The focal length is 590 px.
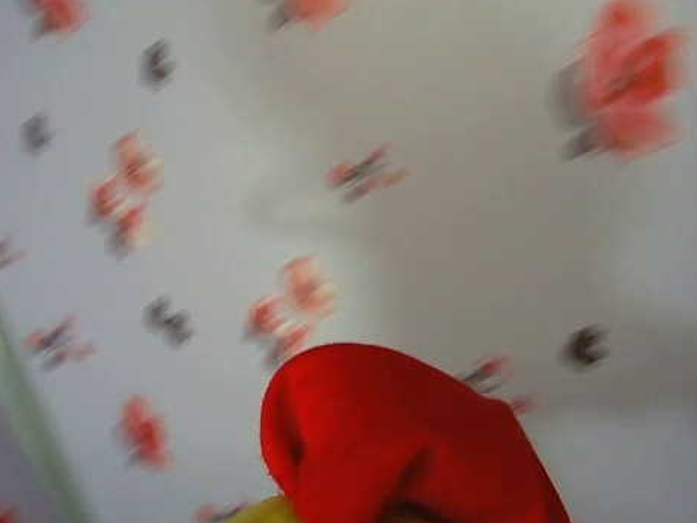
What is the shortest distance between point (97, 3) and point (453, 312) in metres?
0.483

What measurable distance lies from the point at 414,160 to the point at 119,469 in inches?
25.37

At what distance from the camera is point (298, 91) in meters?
0.563

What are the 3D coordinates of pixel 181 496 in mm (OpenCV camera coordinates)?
(-240, 338, 810)

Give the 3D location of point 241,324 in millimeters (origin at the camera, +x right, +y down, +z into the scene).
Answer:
(-125, 74, 675)

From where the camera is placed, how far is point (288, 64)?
1.829ft

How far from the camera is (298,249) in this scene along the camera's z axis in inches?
24.27

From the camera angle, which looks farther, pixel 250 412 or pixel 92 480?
pixel 92 480

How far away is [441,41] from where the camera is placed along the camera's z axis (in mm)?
505

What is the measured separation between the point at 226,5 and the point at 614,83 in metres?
0.348

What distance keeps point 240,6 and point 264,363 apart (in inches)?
14.93

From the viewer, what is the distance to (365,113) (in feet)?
1.796

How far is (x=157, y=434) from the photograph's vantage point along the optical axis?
0.788 metres

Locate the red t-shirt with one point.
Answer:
[407,440]

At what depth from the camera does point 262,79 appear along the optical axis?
571 millimetres

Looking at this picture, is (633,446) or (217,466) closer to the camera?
(633,446)

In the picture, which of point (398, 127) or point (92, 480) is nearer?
point (398, 127)

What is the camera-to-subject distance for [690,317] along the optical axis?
0.502 metres
